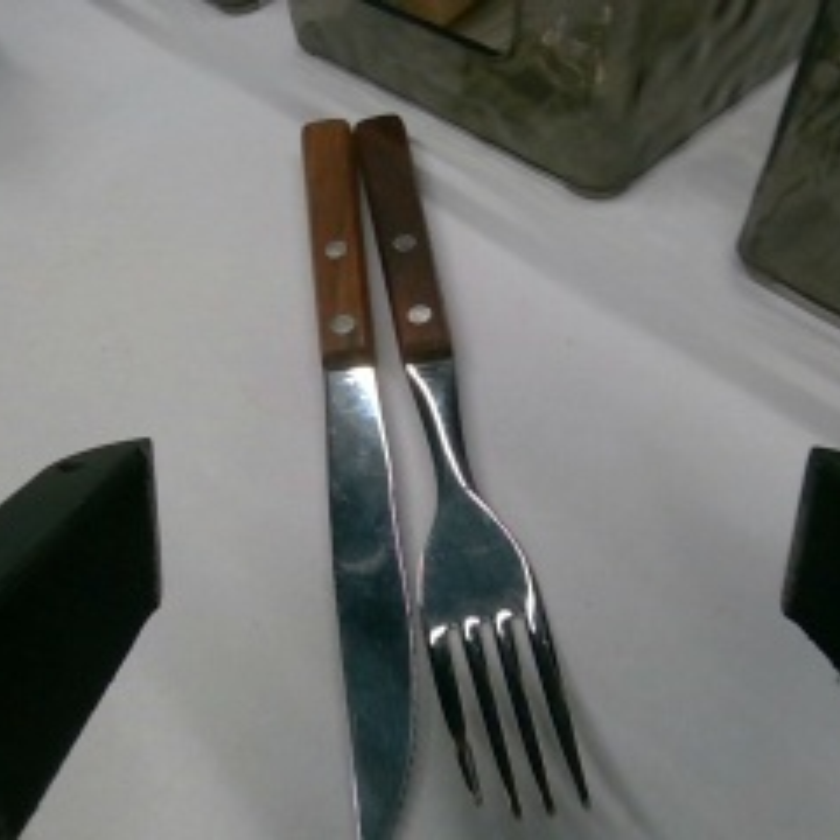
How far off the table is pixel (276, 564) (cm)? It's 0 centimetres up.
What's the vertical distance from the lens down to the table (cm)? The camera is at 15 centimetres.
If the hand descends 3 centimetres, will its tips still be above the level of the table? Yes.
